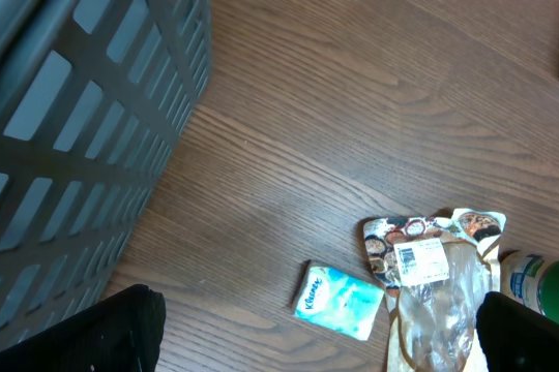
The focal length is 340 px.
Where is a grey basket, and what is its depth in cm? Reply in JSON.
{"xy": [98, 63], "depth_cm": 12.3}
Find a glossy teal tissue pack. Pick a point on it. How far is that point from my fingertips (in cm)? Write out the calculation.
Where the fingertips would meet: at (313, 305), depth ≈ 9.5 cm
Glossy teal tissue pack: at (337, 300), depth ≈ 30.9 cm
Ahead = object depth − fingertip depth = 30.9 − 9.5 = 21.4 cm
Right of the fingertips ≈ 2.0 cm
Down from the fingertips ≈ 7.1 cm
Distance = √(ahead² + right² + down²) = √(21.4² + 2.0² + 7.1²) = 22.6 cm
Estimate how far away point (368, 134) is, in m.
0.356
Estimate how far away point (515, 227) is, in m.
0.379
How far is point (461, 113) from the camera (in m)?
0.376
